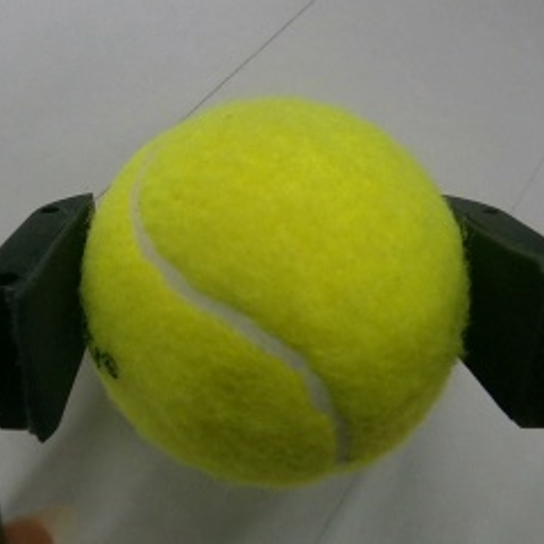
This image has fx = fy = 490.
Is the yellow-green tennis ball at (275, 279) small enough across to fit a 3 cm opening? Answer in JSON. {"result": false}
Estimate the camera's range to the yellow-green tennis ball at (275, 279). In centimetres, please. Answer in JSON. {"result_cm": 5}
